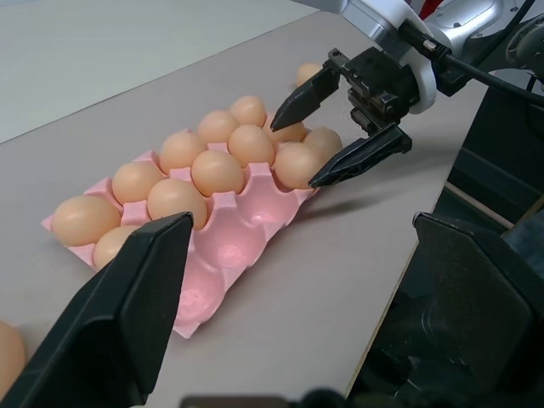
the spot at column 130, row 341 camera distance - 6.2 centimeters
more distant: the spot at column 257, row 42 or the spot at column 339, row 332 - the spot at column 257, row 42
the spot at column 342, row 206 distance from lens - 30.5 centimeters
